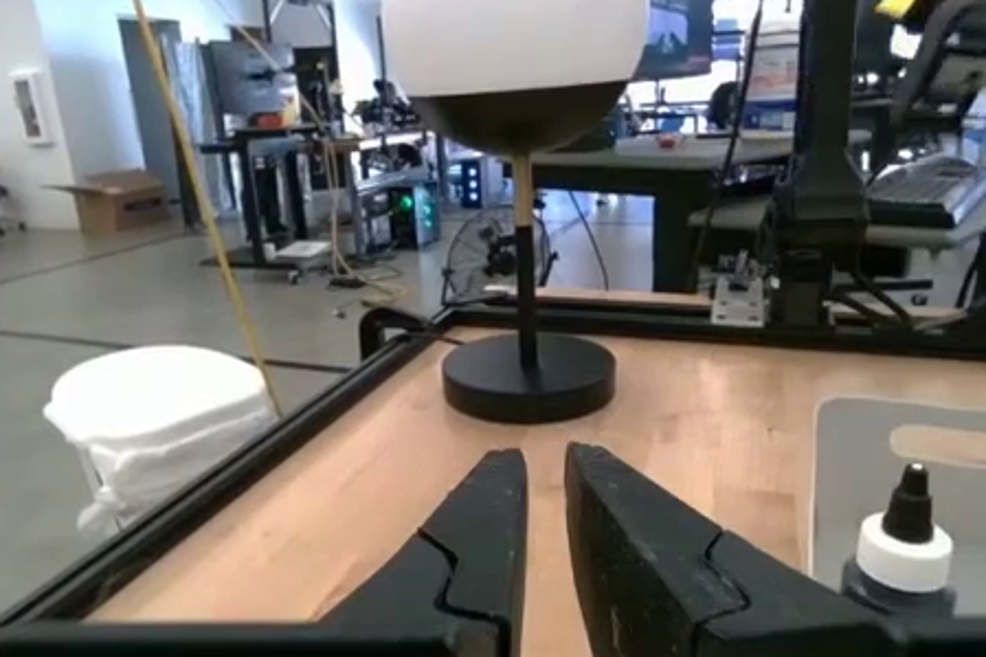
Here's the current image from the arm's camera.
Q: Work out how the tool tip must move in its own frame to touch the bottle.
A: Right by 5.1 inches, down by 3.7 inches and forward by 3.9 inches.
